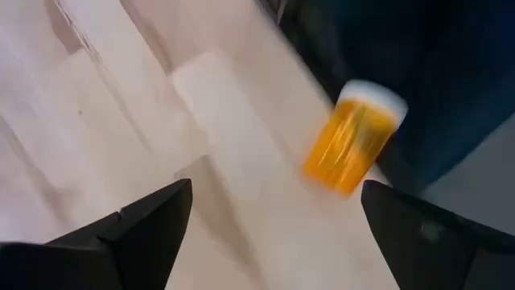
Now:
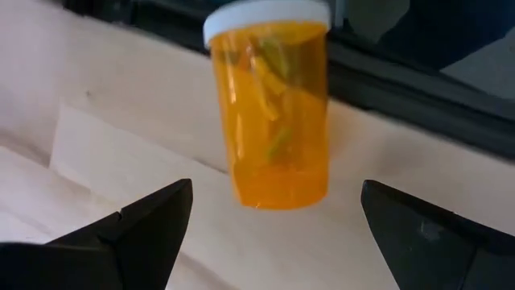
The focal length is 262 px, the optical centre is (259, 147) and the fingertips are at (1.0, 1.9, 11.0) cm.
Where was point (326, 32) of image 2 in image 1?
[393, 132]
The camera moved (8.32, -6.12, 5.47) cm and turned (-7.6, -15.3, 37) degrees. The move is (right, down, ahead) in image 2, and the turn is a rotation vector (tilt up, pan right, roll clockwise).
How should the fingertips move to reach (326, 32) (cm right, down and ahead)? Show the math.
In image 1: (393, 132)
Lens distortion: small
With the camera's turn undone = (393, 132) rotated by (7.6, 15.3, -37) degrees = (441, -29)
Disparity in x = 441 − 326 = 115 px
Pixels from centre = 441 − 259 = 182 px
Depth = (focal length × move right − pixels from centre × move ahead) ÷ disparity = (262 × 8.32 − 182 × 5.47) ÷ 115 = (2179.84 − 995.54) ÷ 115 = 1184.3 ÷ 115 = 10.3 cm
Right of the camera = (x − centre x) × depth ÷ focal length = (326 − 259) × 10.3 ÷ 262 = 2.6 cm
Down from the camera = (y − centre y) × depth ÷ focal length = (32 − 147) × 10.3 ÷ 262 = -4.5 cm
From the fingertips = (right, down, depth) − fingertips = (2.6, -4.5, 10.3) − (1.0, 1.9, 11.0) = (1.6, -6.4, -0.7) cm
Would the fingertips close on that exact spot? no
